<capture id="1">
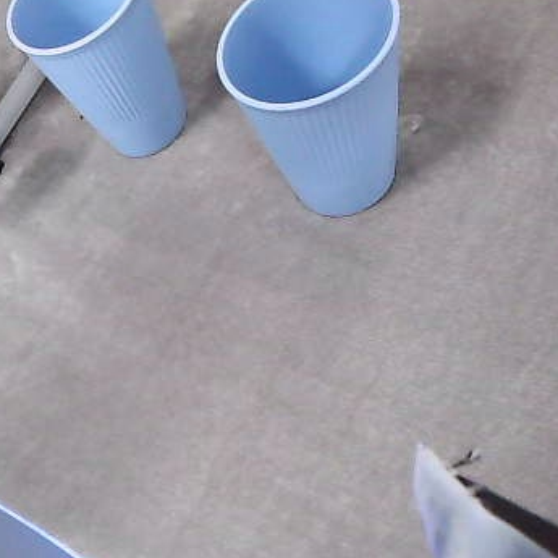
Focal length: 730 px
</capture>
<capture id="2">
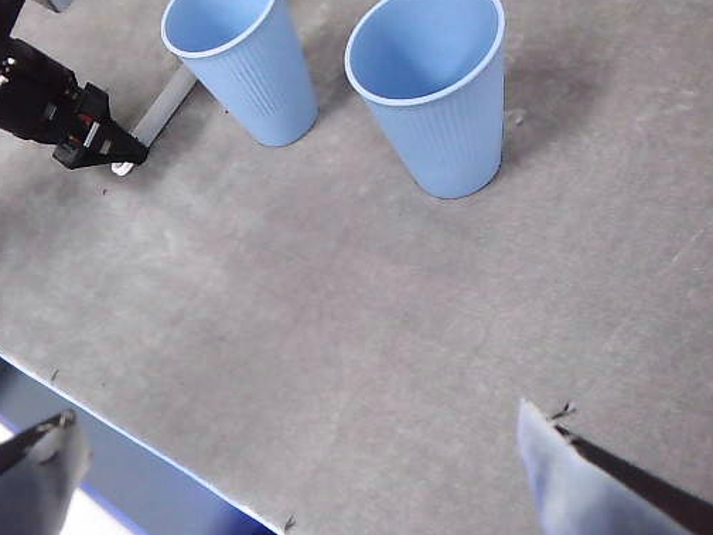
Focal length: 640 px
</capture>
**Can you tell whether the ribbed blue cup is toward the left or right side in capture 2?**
left

